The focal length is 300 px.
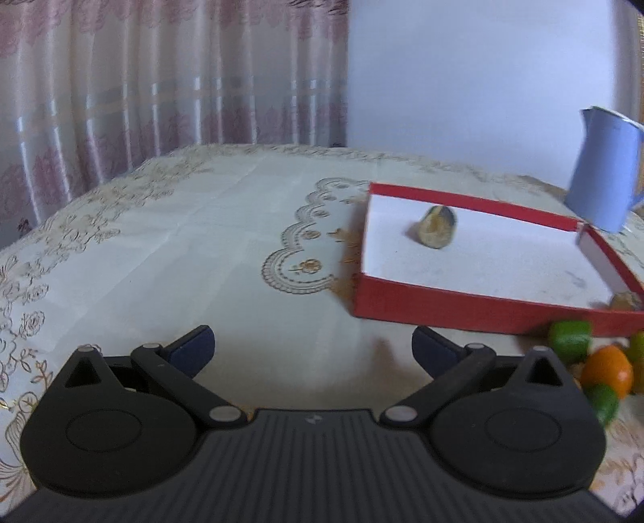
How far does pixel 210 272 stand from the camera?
23.6cm

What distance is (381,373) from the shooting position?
0.158m

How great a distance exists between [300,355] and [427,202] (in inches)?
9.37

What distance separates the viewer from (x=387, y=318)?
0.190m

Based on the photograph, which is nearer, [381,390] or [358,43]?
[381,390]

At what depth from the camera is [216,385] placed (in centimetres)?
14.7

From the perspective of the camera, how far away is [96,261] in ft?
0.791

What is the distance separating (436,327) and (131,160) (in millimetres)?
756

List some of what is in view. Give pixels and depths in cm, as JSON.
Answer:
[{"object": "curtain", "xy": [121, 81], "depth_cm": 52.1}]

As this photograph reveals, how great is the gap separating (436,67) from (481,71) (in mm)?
179

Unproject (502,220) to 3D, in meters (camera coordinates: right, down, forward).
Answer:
(0.226, -0.041, 0.309)

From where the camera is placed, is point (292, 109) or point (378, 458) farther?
point (292, 109)

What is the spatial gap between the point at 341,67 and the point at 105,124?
988 millimetres

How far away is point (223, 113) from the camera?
0.868 metres

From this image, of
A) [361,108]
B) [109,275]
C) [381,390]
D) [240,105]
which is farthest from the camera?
[361,108]

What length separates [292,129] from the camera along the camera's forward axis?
1.114 metres

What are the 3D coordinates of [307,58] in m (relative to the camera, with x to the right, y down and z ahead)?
(-0.027, -0.783, 1.014)

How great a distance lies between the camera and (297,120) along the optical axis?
1119 millimetres
